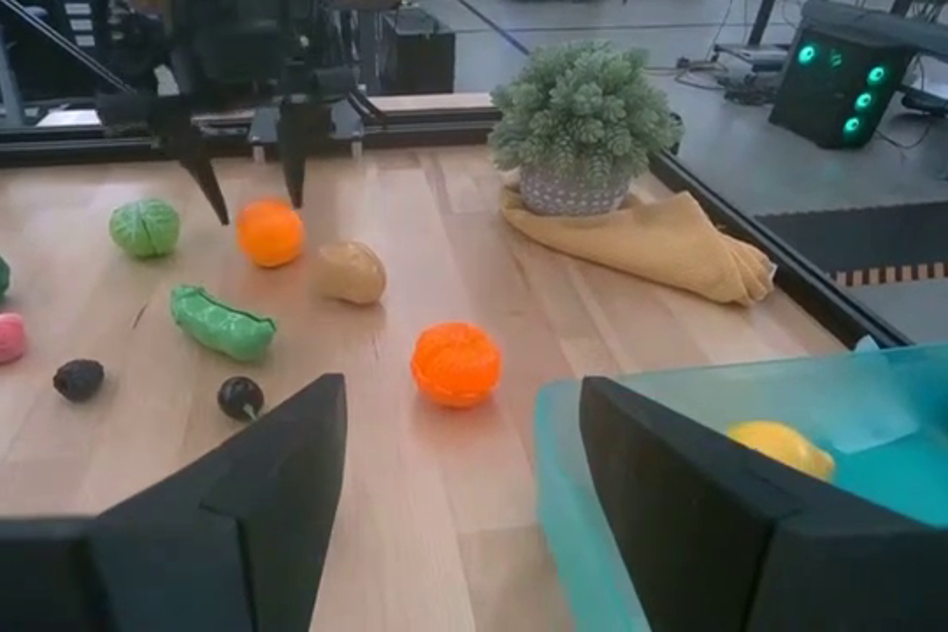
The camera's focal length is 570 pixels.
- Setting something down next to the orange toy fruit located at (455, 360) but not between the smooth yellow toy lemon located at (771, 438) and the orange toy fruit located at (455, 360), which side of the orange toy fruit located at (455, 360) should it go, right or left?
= left
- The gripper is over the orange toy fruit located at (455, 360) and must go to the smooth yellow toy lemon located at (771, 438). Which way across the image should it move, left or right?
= right
